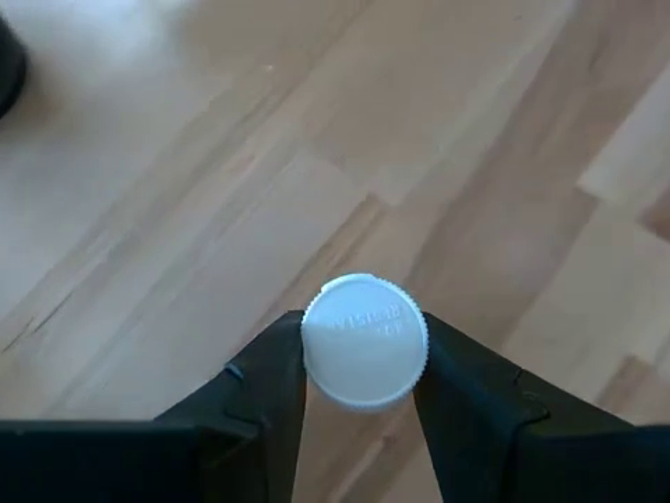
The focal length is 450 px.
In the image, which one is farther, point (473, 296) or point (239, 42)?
point (239, 42)

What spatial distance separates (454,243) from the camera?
0.524 feet

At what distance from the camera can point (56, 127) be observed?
0.187 m

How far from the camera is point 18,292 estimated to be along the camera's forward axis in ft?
0.551

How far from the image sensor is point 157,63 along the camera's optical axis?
0.191m

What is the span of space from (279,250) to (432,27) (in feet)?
0.363

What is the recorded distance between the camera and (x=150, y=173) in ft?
0.582

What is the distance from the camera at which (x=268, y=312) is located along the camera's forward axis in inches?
6.24

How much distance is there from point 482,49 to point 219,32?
0.359 feet

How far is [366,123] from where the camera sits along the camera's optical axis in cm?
17.5

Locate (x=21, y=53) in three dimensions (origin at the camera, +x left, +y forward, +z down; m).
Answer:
(0.138, 0.194, -0.087)

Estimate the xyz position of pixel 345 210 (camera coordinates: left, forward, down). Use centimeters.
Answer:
(-0.4, 16.6, -1.5)

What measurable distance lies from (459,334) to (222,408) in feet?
0.170

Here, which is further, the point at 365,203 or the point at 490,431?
the point at 365,203

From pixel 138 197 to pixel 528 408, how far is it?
158 millimetres

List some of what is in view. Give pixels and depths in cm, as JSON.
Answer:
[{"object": "white cap", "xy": [362, 343], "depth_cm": 9.0}]

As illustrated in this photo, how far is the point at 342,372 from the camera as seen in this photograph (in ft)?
0.293

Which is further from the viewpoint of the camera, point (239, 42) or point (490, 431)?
point (239, 42)
